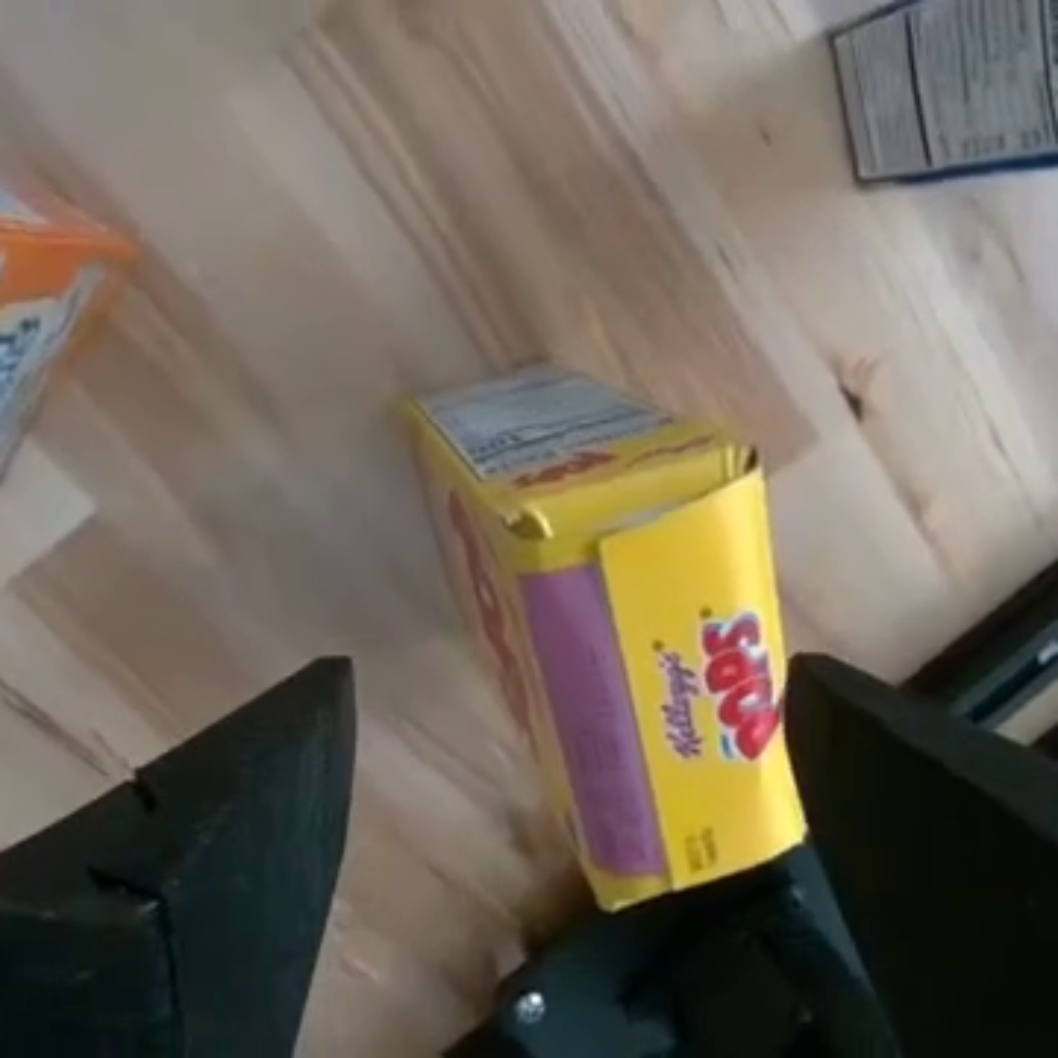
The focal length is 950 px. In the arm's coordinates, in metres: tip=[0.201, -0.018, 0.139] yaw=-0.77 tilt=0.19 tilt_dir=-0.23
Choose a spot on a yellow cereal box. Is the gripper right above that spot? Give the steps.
Yellow cereal box: pixel (636, 662)
Where the gripper would land: (532, 602)
Offset right in the picture: about 0.015 m
Offset up in the picture: about -0.009 m
Picture right, in the arm's axes = (cos(yaw), sin(yaw)) = (cos(-0.77), sin(-0.77)) = (0.718, -0.696)
Picture up, in the arm's axes = (-sin(yaw), cos(yaw)) = (0.696, 0.718)
Move = offset right * picture right + offset up * picture up = 0.015 * (0.718, -0.696) + (-0.009) * (0.696, 0.718) = (0.005, -0.017) m
Goal = tip + move = (0.201, -0.018) + (0.005, -0.017) = (0.206, -0.035) m
Length of the move = sqrt(0.005^2 + (-0.017)^2) = 0.018 m
Lined up (within 0.02 m)? 0.018 < 0.02, so yes
